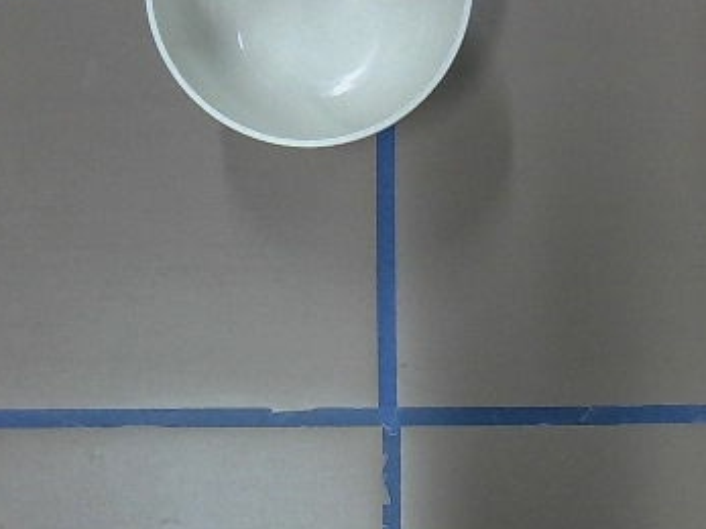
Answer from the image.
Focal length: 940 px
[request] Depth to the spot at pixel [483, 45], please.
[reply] Looking through the camera, the spot at pixel [483, 45] is about 0.507 metres away.
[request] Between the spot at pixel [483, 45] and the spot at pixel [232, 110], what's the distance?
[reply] A straight line from the spot at pixel [483, 45] to the spot at pixel [232, 110] would be 0.142 metres long.
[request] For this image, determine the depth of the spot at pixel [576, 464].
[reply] The distance from the camera to the spot at pixel [576, 464] comes out to 0.489 metres.
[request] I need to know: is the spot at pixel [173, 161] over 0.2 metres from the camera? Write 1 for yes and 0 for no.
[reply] 1
